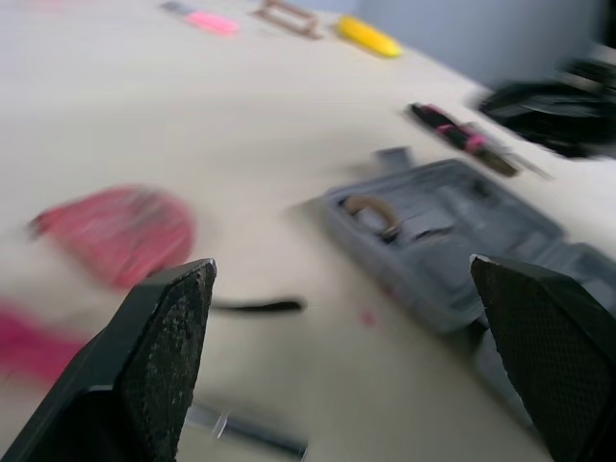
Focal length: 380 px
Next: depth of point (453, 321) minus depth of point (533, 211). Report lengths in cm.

-13.0 cm

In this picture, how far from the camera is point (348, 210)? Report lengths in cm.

25.0 cm

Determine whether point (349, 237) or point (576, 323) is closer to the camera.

point (576, 323)

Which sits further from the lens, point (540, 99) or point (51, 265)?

point (540, 99)

